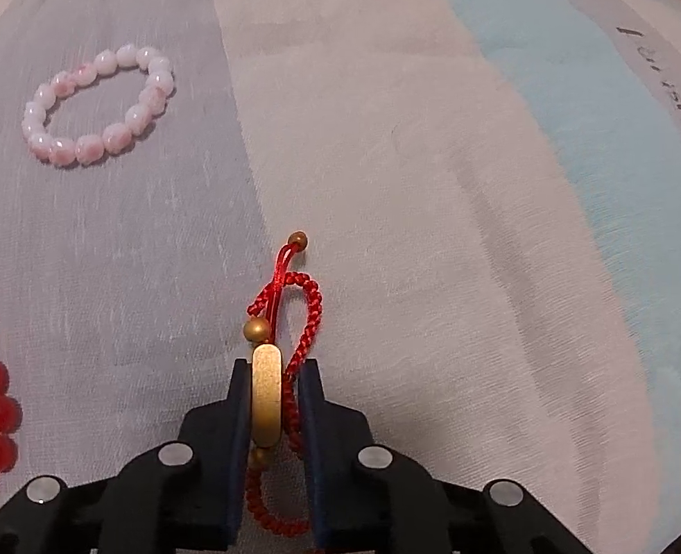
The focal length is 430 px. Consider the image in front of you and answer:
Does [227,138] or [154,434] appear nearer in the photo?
[154,434]

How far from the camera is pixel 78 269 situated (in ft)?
0.442

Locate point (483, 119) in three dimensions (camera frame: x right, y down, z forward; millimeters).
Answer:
(74, -78, 198)

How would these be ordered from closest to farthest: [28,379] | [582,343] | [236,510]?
1. [236,510]
2. [28,379]
3. [582,343]

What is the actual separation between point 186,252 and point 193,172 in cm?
3.5

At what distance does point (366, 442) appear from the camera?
0.274ft

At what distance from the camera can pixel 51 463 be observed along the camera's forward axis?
107 mm

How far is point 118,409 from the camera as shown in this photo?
0.394ft

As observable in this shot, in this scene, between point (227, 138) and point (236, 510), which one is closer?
point (236, 510)

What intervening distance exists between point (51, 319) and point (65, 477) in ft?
0.185

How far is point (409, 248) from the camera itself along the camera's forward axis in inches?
6.36

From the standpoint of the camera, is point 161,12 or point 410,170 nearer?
point 410,170

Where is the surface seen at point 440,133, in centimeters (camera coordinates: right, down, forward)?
(4.8, -6.6, 18.9)

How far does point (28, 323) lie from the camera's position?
0.404 feet

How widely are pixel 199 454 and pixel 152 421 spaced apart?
6.0cm

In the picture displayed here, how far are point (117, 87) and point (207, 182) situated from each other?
0.077m

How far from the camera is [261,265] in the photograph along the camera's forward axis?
0.148 metres

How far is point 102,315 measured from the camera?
0.131 meters

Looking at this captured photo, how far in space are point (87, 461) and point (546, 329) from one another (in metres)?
0.173

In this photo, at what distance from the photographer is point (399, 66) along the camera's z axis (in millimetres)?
205

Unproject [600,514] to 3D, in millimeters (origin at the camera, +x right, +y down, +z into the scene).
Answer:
(107, 92, 128)

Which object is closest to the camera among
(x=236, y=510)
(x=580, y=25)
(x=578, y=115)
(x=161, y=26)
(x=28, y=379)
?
(x=236, y=510)

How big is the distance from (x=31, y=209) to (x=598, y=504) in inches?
10.12
